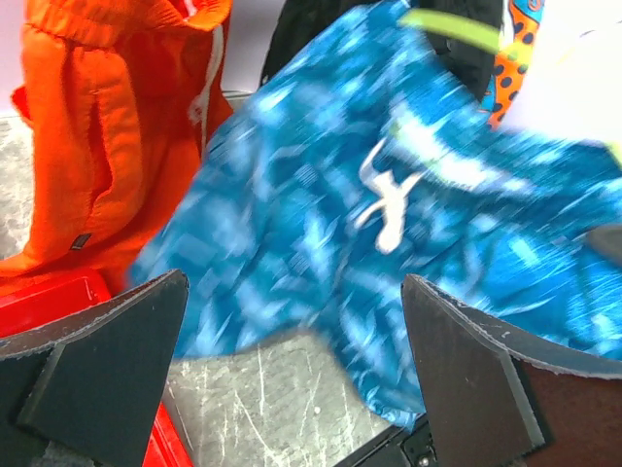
Judging by eye, the surface at <69, 64> is 22.9cm from the camera.
Judging by eye, the surface at <423, 373> is 12.2cm from the camera.
Judging by eye, the surface at <86, 358> is 8.3cm from the camera.
Judging by eye, the surface at <426, 120> is 32.1cm from the camera.
Judging by eye, the surface at <356, 405> is 57.2cm from the camera.
